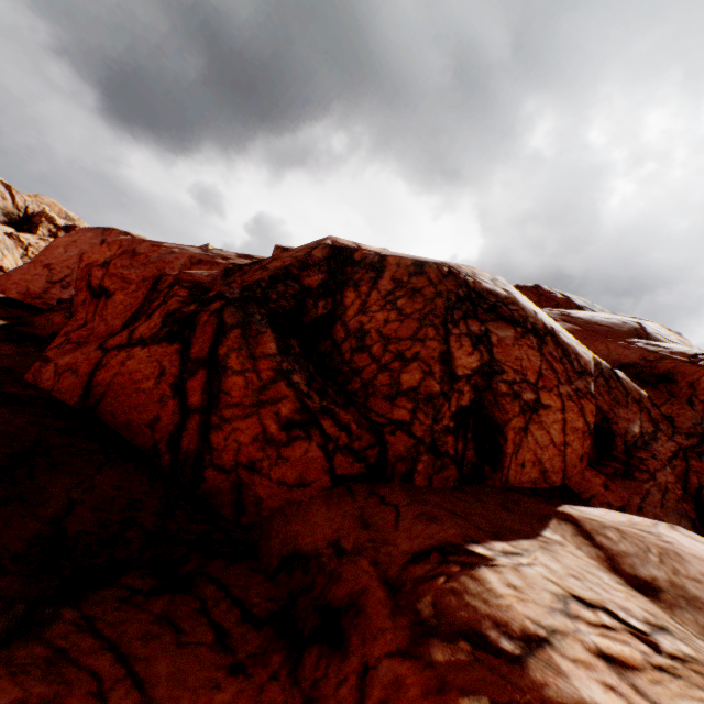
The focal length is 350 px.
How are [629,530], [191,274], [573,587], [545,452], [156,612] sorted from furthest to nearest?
[191,274]
[545,452]
[629,530]
[573,587]
[156,612]

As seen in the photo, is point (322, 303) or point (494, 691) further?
point (322, 303)

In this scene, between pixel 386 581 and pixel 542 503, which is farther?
pixel 542 503

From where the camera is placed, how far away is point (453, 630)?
4.45 meters

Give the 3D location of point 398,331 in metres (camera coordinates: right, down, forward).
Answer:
(1.16, -0.50, 8.73)

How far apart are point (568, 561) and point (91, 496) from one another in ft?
27.9

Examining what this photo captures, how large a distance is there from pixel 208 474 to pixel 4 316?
13.4m

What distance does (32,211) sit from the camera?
5247cm

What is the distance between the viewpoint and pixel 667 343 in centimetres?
1586

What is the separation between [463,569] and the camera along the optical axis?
5270 mm

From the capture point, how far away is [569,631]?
442cm

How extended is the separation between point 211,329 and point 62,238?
97.2 ft

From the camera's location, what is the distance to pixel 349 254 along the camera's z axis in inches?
397

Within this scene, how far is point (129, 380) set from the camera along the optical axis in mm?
9234

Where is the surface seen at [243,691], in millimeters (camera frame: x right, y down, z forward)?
(-1421, 4451, 4617)

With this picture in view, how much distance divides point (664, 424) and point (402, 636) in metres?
12.9

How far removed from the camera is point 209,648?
487 centimetres

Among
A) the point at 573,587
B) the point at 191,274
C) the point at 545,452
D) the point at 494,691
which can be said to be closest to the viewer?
the point at 494,691

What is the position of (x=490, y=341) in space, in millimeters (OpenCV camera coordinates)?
(3426, -259, 8734)

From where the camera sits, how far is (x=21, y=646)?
4.00 meters

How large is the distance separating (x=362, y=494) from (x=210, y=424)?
153 inches

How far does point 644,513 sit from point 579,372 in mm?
4201

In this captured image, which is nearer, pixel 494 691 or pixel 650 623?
pixel 494 691
